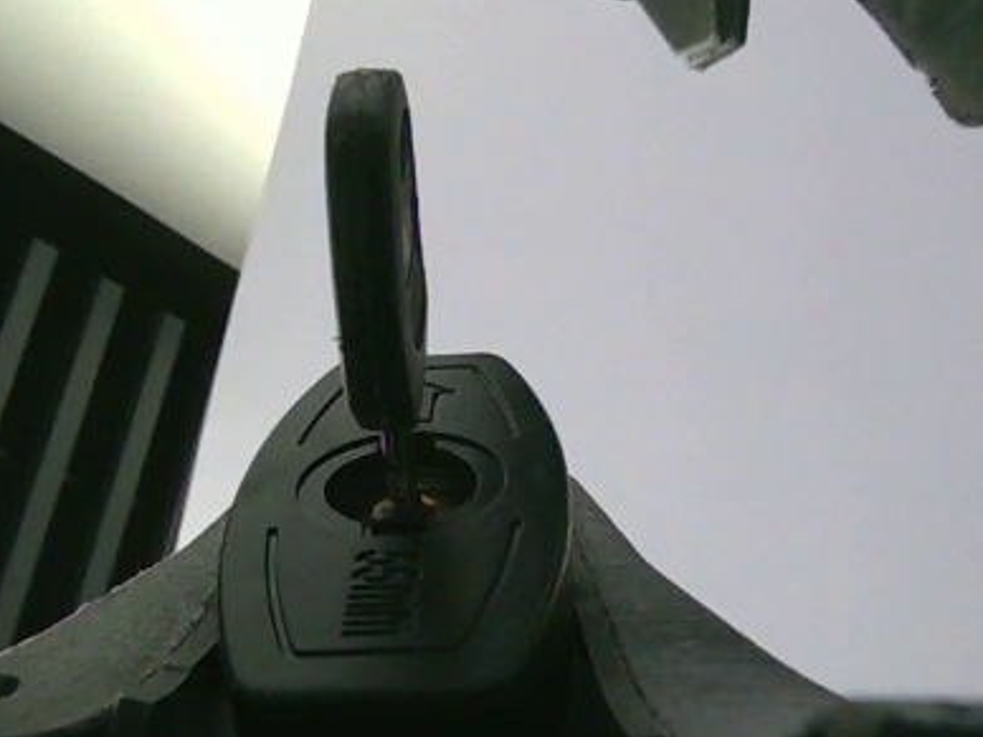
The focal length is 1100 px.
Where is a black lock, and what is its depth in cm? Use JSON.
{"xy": [399, 626], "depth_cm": 8.8}
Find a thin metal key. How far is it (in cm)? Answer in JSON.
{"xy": [376, 239], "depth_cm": 9.0}
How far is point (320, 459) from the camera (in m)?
0.109
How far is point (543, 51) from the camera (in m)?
1.047
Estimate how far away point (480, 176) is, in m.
1.049
